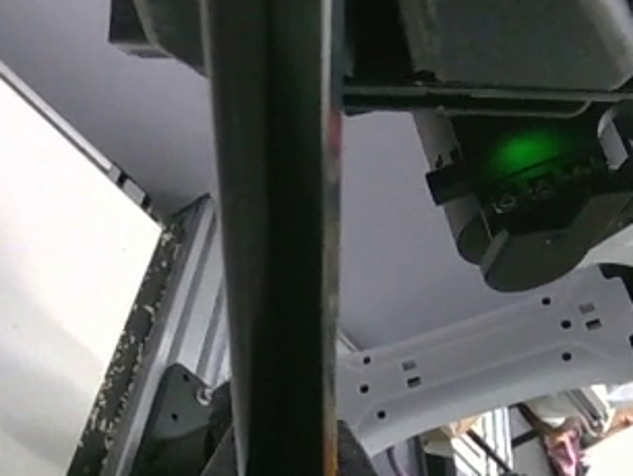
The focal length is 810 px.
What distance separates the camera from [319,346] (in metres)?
0.085

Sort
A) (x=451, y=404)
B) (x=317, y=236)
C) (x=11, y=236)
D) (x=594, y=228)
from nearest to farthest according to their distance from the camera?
(x=317, y=236) < (x=594, y=228) < (x=451, y=404) < (x=11, y=236)

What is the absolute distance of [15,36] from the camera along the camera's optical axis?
67.5 centimetres

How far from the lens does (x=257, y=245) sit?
80 mm

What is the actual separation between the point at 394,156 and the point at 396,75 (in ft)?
2.110

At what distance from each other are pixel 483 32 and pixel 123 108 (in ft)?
2.154

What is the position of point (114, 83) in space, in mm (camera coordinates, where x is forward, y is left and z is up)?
(702, 173, 130)

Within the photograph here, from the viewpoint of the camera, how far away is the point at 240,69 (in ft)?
0.236

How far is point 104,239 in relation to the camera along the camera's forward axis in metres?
0.644

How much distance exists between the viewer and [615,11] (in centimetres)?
8.9

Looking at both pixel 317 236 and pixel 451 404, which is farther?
pixel 451 404

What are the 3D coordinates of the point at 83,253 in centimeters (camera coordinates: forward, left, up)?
(61.6, 17.9, -1.2)

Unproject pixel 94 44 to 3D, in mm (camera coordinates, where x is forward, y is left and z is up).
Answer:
(682, 185, 158)

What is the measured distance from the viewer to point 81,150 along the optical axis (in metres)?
0.682

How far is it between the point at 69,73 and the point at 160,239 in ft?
0.514

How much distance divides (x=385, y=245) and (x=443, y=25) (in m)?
0.718

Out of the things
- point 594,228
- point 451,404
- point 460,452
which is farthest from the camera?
point 460,452

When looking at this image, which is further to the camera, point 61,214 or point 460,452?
point 460,452

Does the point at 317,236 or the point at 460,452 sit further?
the point at 460,452

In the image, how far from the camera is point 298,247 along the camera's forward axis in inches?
3.14

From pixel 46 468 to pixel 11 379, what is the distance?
6.1 centimetres

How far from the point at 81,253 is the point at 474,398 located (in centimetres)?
32.6

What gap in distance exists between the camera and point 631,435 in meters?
3.621
